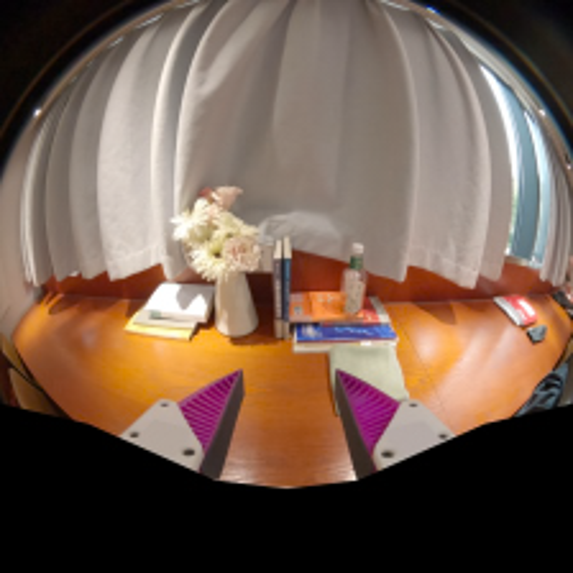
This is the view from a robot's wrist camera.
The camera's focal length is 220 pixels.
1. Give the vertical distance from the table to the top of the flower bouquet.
15.2 inches
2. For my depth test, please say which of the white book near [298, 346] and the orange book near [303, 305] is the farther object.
The orange book
